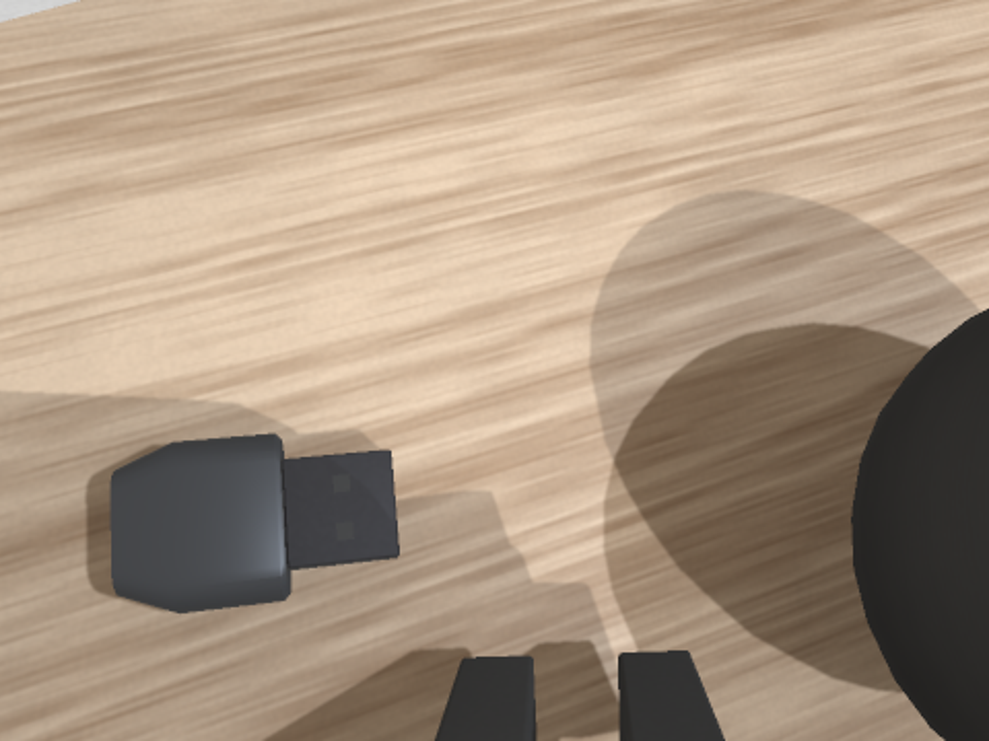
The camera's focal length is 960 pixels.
Looking at the image, is the plug situated on the gripper's left or right?
left

does the gripper need to shift right to line up with the spot at pixel x=979, y=266
Yes.

Are the gripper and the spot at pixel x=849, y=464 aligned to within 3 cm?
No.

